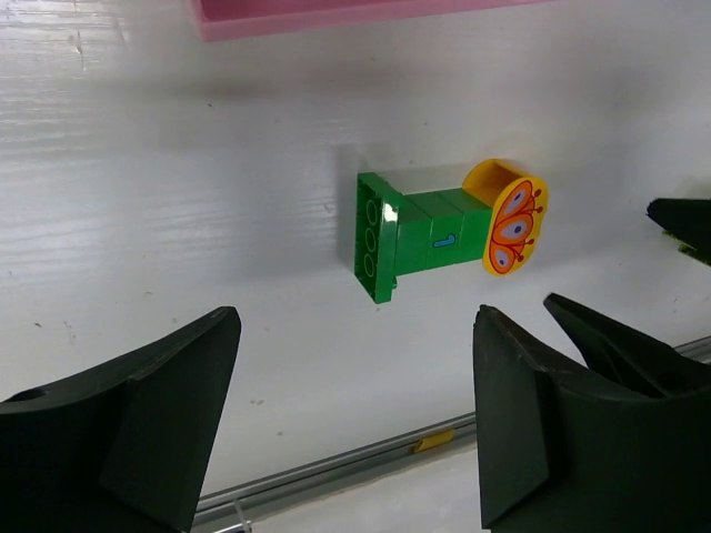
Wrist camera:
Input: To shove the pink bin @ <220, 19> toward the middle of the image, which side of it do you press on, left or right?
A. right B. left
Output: B
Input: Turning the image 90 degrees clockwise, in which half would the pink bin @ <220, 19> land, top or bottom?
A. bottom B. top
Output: B
